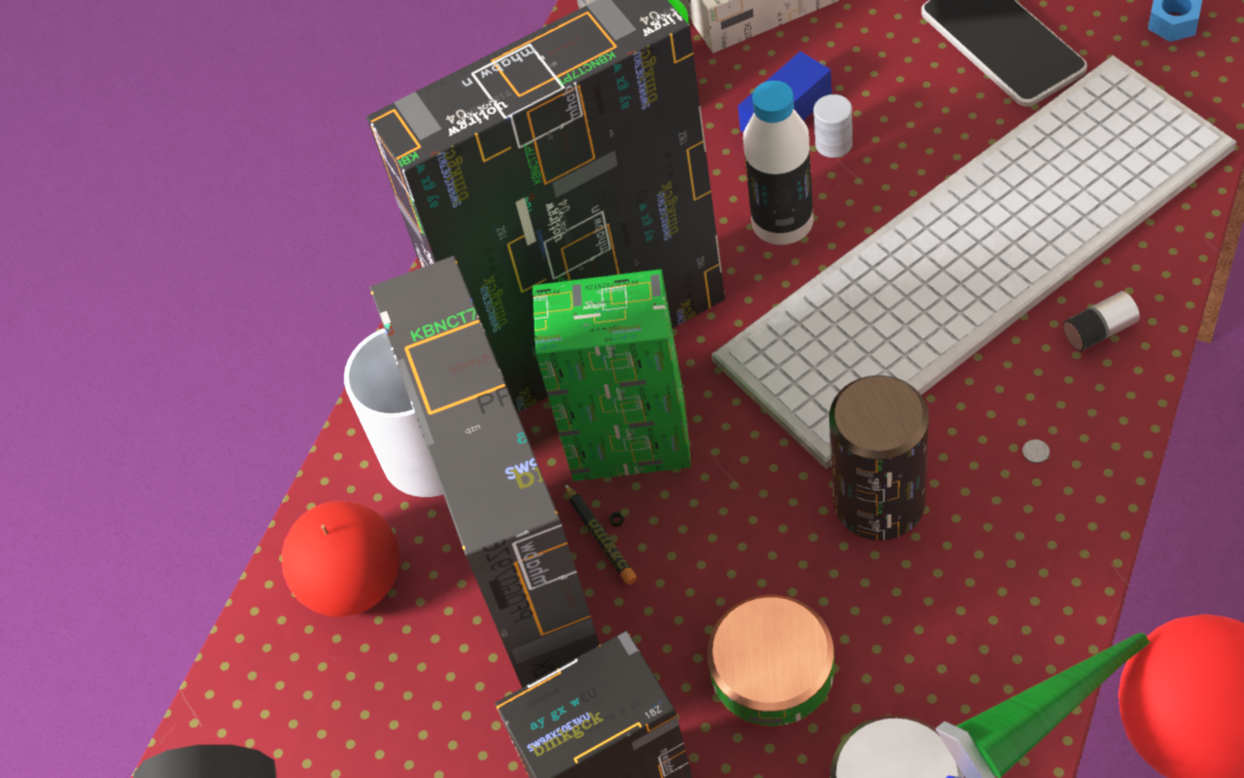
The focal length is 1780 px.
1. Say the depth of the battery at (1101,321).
1.32 metres
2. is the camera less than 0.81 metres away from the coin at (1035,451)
nope
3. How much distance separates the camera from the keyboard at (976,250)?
1.38 metres
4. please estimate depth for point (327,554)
1.23 metres
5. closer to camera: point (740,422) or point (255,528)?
point (740,422)
